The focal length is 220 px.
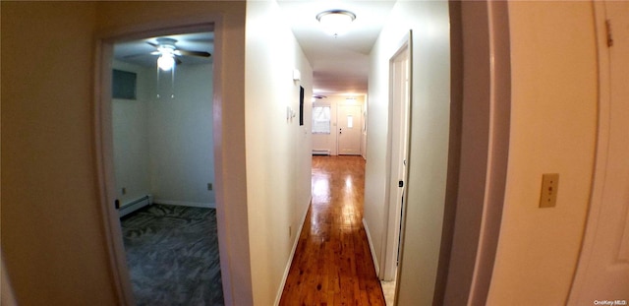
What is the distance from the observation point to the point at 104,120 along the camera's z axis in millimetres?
1220

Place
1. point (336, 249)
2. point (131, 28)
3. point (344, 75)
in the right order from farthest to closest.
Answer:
1. point (344, 75)
2. point (336, 249)
3. point (131, 28)

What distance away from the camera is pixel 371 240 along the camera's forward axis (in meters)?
2.49

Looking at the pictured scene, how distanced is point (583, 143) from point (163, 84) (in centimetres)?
439

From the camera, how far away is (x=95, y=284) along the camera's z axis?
3.96 feet

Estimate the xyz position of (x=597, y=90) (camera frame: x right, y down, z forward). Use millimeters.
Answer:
(832, -185, 651)

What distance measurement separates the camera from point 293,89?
2.27 meters

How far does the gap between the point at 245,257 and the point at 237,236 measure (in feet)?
0.38

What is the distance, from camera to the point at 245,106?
3.35ft

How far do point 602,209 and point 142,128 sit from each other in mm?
4639

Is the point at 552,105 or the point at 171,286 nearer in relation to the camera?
the point at 552,105

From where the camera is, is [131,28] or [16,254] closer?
[16,254]

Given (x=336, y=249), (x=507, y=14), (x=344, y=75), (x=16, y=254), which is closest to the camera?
(x=507, y=14)

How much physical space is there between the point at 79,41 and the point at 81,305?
1320 millimetres

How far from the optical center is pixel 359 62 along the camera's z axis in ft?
11.3

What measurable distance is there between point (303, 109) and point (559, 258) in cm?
259

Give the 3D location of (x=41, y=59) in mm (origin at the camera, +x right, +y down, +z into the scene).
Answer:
(-1147, -393, 930)

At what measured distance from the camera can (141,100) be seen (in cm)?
345

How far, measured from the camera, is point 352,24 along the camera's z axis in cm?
194

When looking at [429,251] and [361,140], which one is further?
[361,140]

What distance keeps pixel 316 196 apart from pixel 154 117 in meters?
3.07

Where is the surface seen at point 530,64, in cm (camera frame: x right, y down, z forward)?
(58, -24, 59)

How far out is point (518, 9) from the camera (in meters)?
0.58
